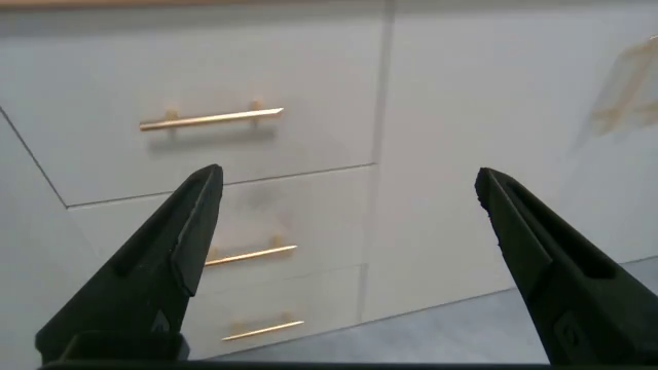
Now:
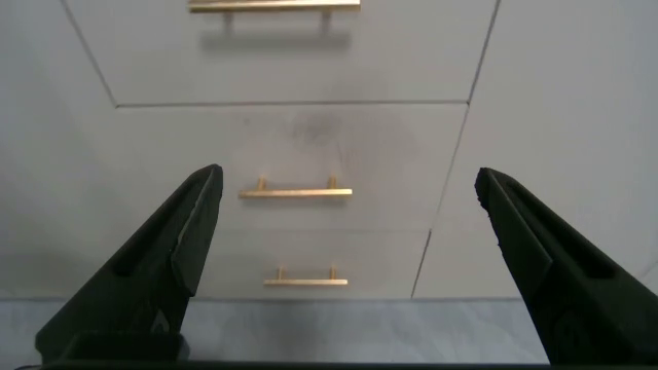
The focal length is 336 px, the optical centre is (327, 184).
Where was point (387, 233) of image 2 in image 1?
[328, 273]
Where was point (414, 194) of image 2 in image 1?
[344, 237]
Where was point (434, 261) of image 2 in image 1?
[371, 288]
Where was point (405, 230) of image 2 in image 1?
[342, 267]
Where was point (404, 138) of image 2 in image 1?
[328, 196]
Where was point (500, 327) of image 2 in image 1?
[436, 332]
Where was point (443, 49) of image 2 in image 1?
[345, 132]
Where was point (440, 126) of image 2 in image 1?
[354, 184]
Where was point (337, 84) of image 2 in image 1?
[269, 166]
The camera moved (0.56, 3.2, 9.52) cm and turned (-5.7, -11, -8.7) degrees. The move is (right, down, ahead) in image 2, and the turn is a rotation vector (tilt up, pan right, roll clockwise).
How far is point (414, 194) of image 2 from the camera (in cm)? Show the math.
Same point in image 1: (344, 237)
Lens distortion: small
Corrected for the turn = (344, 237) rotated by (5.7, 11, 8.7) degrees = (403, 211)
Parallax in y = 211 - 194 = 17 px
Pixels from centre = 211 - 184 = 27 px
Depth = (focal length * move down - pixels from centre * move ahead) / parallax = (336 * 3.2 - 27 * 9.52) / 17 = (1075.2 - 257.04) / 17 = 818.16 / 17 = 48.1 cm
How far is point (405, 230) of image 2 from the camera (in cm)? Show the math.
Same point in image 1: (342, 267)
Lens distortion: small
Corrected for the turn = (342, 267) rotated by (5.7, 11, 8.7) degrees = (396, 240)
Parallax in y = 240 - 230 = 10 px
Pixels from centre = 240 - 184 = 56 px
Depth = (focal length * move down - pixels from centre * move ahead) / parallax = (336 * 3.2 - 56 * 9.52) / 10 = (1075.2 - 533.12) / 10 = 542.08 / 10 = 54.2 cm
